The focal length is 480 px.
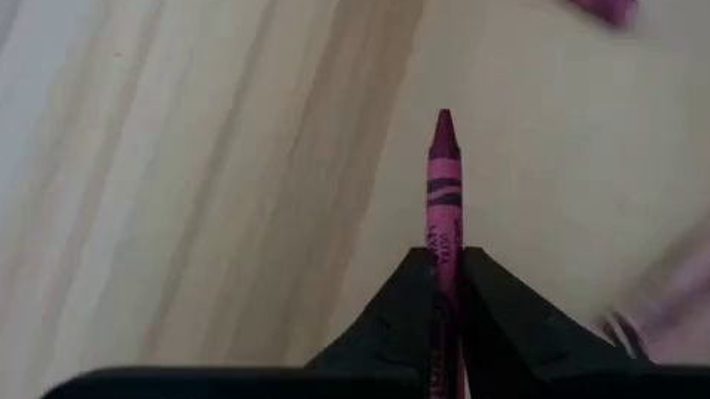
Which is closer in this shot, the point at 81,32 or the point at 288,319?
the point at 288,319

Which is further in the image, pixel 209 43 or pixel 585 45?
pixel 209 43

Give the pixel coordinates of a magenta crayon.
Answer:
(442, 201)

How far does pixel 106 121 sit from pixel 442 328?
13.1cm

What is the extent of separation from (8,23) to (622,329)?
222 mm

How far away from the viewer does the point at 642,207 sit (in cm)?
12.3

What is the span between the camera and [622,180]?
12.5 cm

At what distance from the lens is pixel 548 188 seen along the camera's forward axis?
130 millimetres

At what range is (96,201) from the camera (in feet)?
0.53

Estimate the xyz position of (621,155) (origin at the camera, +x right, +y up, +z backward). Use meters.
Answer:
(0.074, 0.012, -0.126)

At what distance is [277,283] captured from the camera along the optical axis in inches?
5.61

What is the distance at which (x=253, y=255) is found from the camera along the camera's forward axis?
0.14m

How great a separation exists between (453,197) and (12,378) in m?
0.15

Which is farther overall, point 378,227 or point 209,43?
point 209,43

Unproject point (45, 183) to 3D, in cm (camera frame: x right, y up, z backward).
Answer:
(-9.9, 0.5, -16.5)

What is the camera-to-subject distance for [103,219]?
158 millimetres

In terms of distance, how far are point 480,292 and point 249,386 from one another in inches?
2.11

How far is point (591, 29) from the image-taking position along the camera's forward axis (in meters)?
0.13
